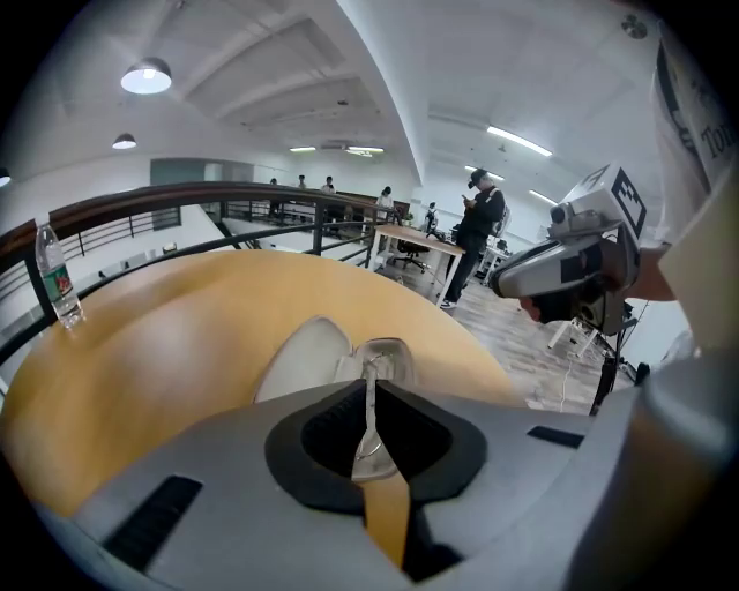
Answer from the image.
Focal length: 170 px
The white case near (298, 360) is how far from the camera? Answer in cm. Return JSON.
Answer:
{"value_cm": 16.7}
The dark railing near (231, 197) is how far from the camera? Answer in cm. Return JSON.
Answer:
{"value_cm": 50.6}
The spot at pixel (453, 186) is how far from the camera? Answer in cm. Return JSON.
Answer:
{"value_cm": 498.9}
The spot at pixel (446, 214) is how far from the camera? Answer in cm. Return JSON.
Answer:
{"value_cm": 540.1}
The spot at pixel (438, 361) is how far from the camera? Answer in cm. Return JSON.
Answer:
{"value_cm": 26.3}
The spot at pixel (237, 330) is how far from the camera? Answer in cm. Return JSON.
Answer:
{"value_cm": 22.9}
